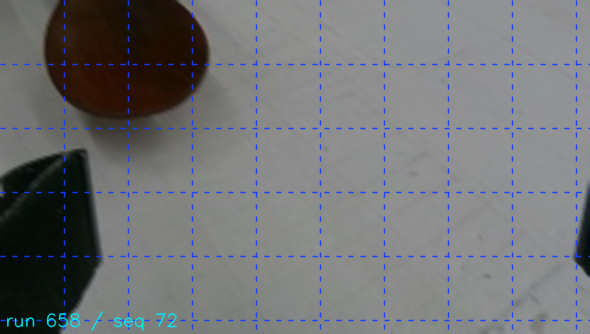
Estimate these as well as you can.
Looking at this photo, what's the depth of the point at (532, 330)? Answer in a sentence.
The distance from the camera to the point at (532, 330) comes out to 19.5 cm.
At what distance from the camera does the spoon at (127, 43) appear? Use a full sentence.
In this image, the depth of the spoon at (127, 43) is roughly 23.3 cm.
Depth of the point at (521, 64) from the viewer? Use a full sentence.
From the lens, the point at (521, 64) is about 32.2 cm away.
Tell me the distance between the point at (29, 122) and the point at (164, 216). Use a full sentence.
A straight line from the point at (29, 122) to the point at (164, 216) would be 9.6 cm long.
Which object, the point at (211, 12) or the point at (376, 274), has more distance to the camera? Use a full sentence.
Checking the point at (211, 12) against the point at (376, 274), the farther from the camera turns out to be the point at (211, 12).
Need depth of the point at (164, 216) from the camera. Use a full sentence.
The camera sees the point at (164, 216) at a depth of 21.8 cm.
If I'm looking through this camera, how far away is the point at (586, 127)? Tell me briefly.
The point at (586, 127) sits 28.2 cm from the camera.
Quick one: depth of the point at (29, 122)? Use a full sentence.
By my estimate, the point at (29, 122) is 25.2 cm from the camera.
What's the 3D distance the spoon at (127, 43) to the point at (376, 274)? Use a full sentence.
The 3D distance between the spoon at (127, 43) and the point at (376, 274) comes to 15.2 cm.
